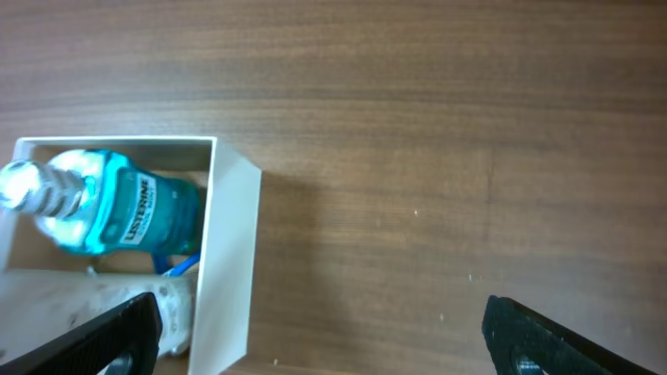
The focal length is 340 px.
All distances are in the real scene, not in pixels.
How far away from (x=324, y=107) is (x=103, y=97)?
0.28m

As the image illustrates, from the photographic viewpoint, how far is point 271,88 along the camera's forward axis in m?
0.38

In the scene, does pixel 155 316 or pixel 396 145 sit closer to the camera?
pixel 155 316

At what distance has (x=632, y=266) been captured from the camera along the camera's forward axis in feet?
0.96

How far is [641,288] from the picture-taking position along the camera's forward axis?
0.29 metres

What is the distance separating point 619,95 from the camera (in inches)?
12.77

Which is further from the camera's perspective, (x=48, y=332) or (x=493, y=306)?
(x=48, y=332)

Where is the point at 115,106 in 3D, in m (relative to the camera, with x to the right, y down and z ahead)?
(-0.261, -0.097, 0.407)

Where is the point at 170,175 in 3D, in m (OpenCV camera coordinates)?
(-0.176, -0.012, 0.371)

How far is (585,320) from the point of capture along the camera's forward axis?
0.29 meters

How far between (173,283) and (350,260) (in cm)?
15.7

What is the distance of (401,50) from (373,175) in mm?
143

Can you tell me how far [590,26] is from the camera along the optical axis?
0.34m

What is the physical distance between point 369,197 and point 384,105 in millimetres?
99

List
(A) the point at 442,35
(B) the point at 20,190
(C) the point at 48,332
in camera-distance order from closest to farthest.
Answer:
1. (C) the point at 48,332
2. (B) the point at 20,190
3. (A) the point at 442,35

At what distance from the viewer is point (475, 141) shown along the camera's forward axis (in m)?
0.34

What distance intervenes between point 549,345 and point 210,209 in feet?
0.74

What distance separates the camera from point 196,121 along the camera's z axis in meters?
0.39

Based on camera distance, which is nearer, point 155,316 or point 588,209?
point 155,316

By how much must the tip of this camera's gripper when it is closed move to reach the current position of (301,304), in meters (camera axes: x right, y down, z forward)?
(-0.027, 0.079, 0.232)

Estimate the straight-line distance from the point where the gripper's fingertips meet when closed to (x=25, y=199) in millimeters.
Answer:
199

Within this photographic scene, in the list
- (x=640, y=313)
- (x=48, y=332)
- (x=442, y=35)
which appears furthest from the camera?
(x=442, y=35)

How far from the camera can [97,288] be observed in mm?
190

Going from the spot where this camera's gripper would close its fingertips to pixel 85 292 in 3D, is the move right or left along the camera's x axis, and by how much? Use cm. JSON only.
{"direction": "left", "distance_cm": 13.3}

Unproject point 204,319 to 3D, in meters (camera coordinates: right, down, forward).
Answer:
(-0.090, 0.096, 0.242)

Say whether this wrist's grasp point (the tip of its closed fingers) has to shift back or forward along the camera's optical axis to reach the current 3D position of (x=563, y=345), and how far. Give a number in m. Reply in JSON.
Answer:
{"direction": "back", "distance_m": 0.029}

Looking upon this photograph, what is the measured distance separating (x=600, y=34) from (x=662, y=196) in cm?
16.9
